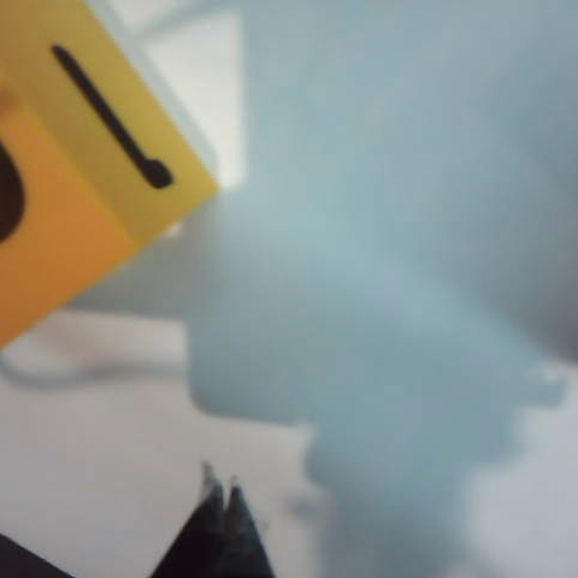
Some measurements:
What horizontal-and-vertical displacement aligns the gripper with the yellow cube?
left 3.0 cm, then up 5.2 cm
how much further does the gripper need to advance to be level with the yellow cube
2.2 cm
